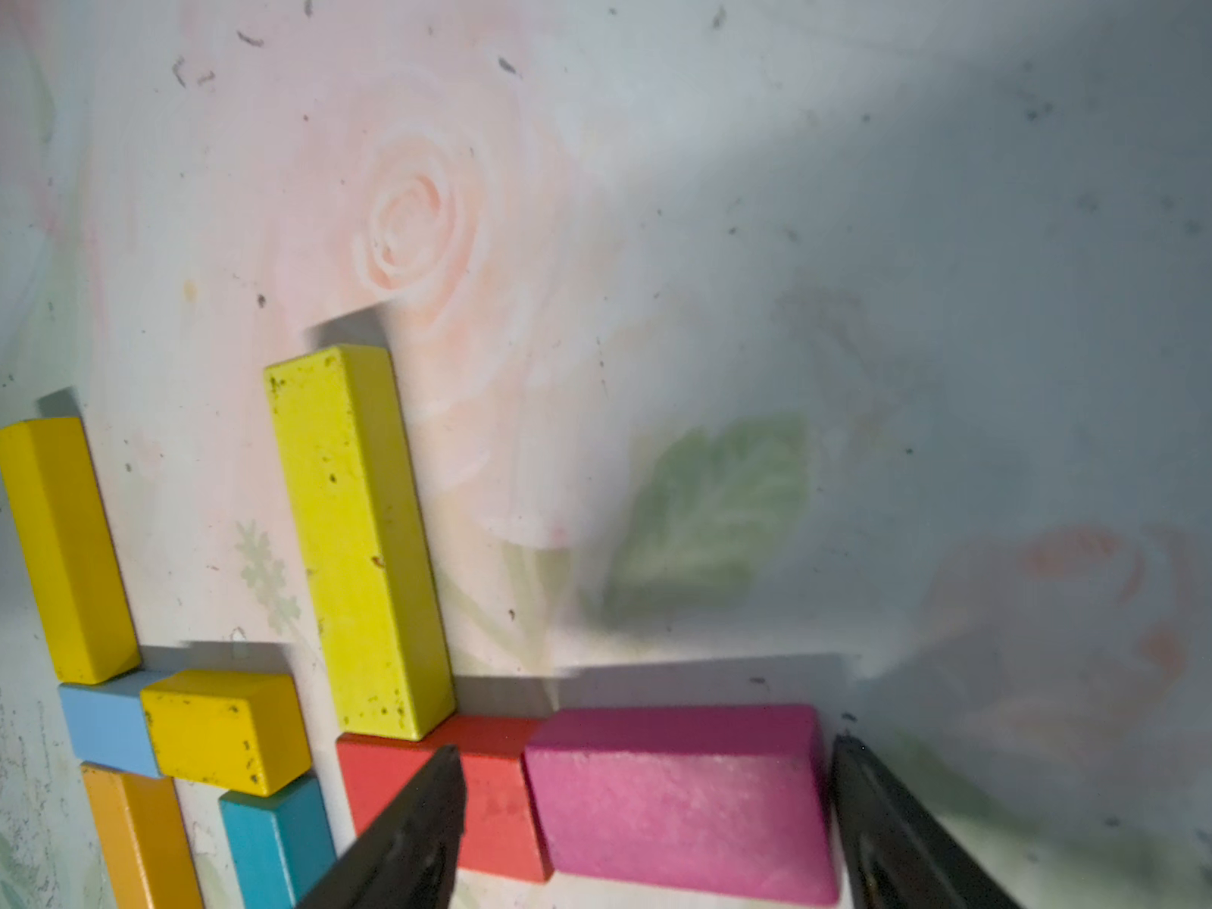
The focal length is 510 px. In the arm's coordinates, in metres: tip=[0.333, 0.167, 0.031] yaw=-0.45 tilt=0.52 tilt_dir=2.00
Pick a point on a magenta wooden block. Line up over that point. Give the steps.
Magenta wooden block: at (681, 797)
Spot straight below the gripper: (644, 736)
Offset right in the image: about 0.008 m
Offset up in the image: about -0.007 m
Image right, in the arm's axes = (cos(yaw), sin(yaw)) = (cos(-0.45), sin(-0.45)) = (0.900, -0.435)
Image up, in the arm's axes = (-sin(yaw), cos(yaw)) = (0.435, 0.900)
Move = offset right * image right + offset up * image up = 0.008 * (0.900, -0.435) + (-0.007) * (0.435, 0.900) = (0.004, -0.010) m
Goal = tip + move = (0.333, 0.167) + (0.004, -0.010) = (0.337, 0.157) m
Distance to move = sqrt(0.004^2 + (-0.010)^2) = 0.011 m
Lined up before the move (within 0.02 m)? 0.011 < 0.02, so yes
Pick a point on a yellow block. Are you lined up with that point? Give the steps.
Yellow block: at (45, 459)
Spot straight below the gripper: (644, 736)
Offset right in the image: about -0.225 m
Offset up in the image: about 0.040 m
Image right, in the arm's axes = (cos(yaw), sin(yaw)) = (cos(-0.45), sin(-0.45)) = (0.900, -0.435)
Image up, in the arm's axes = (-sin(yaw), cos(yaw)) = (0.435, 0.900)
Move = offset right * image right + offset up * image up = -0.225 * (0.900, -0.435) + 0.040 * (0.435, 0.900) = (-0.185, 0.134) m
Goal = tip + move = (0.333, 0.167) + (-0.185, 0.134) = (0.148, 0.301) m
Distance to move = sqrt((-0.185)^2 + 0.134^2) = 0.228 m
Lined up (within 0.02 m)? 0.228 >= 0.02, so no
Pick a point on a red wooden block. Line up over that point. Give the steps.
Red wooden block: at (504, 847)
Spot straight below the gripper: (644, 736)
Offset right in the image: about -0.034 m
Offset up in the image: about -0.033 m
Image right, in the arm's axes = (cos(yaw), sin(yaw)) = (cos(-0.45), sin(-0.45)) = (0.900, -0.435)
Image up, in the arm's axes = (-sin(yaw), cos(yaw)) = (0.435, 0.900)
Move = offset right * image right + offset up * image up = -0.034 * (0.900, -0.435) + (-0.033) * (0.435, 0.900) = (-0.045, -0.015) m
Goal = tip + move = (0.333, 0.167) + (-0.045, -0.015) = (0.288, 0.152) m
Distance to move = sqrt((-0.045)^2 + (-0.015)^2) = 0.047 m
Lined up before the move (within 0.02 m)? 0.047 >= 0.02, so no
